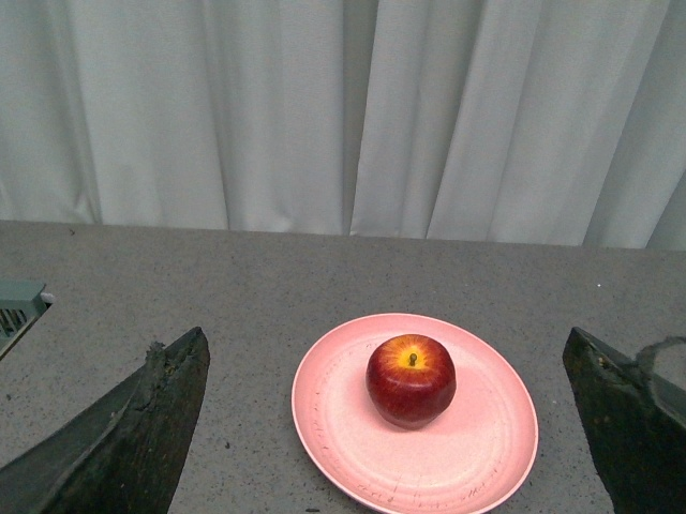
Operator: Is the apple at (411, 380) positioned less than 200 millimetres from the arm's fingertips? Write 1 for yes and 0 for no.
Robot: 0
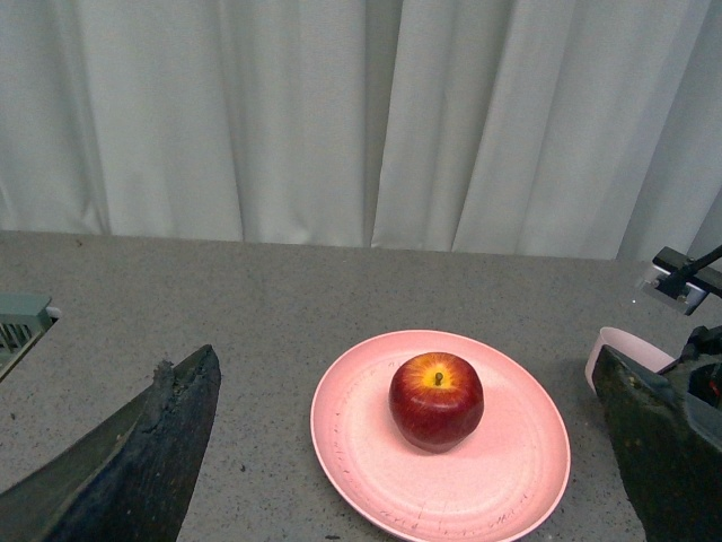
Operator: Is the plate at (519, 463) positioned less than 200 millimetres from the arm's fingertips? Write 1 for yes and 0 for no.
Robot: 0
